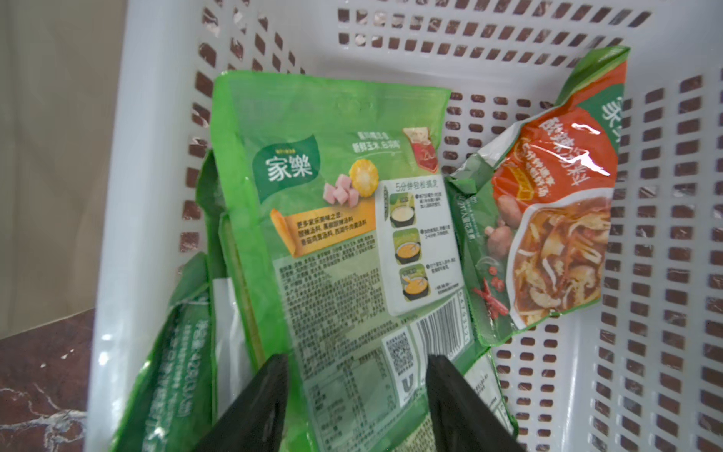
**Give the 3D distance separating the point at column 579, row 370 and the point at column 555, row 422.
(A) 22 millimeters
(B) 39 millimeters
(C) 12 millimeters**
(B) 39 millimeters

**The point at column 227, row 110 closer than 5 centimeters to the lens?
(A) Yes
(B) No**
(B) No

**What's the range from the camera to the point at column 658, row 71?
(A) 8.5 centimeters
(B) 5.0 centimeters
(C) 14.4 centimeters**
(C) 14.4 centimeters

